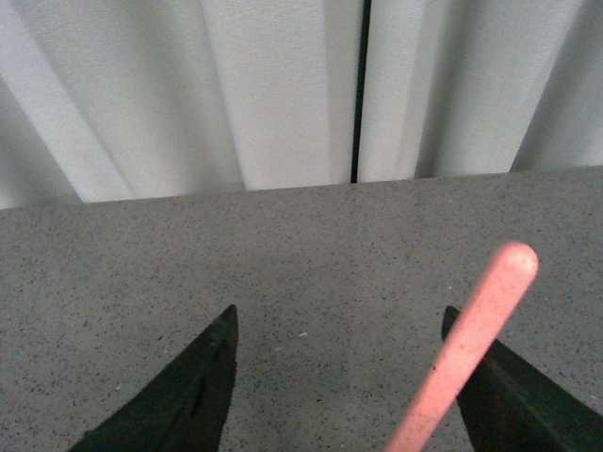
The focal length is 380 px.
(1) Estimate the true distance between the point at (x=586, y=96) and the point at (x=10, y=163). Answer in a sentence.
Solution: That's roughly 24.5 inches.
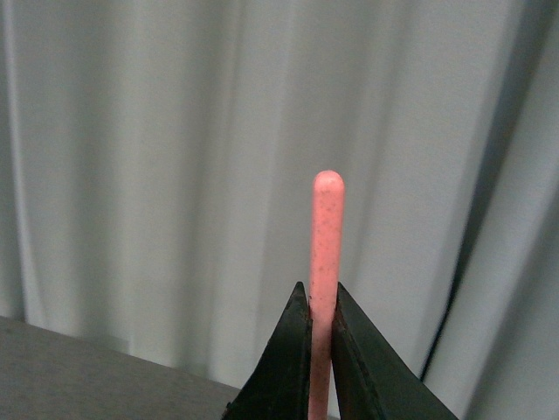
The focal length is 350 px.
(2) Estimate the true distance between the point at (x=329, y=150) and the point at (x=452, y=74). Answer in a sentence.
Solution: That's roughly 5.8 inches.
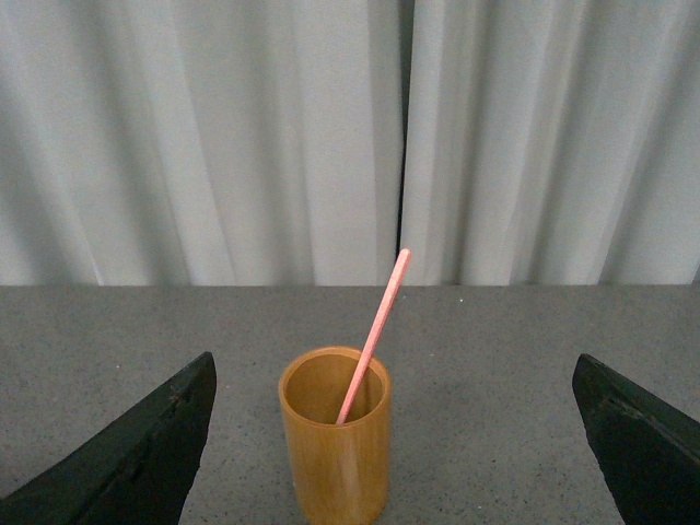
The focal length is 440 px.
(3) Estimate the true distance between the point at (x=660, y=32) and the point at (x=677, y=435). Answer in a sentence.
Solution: That's roughly 22.7 inches.
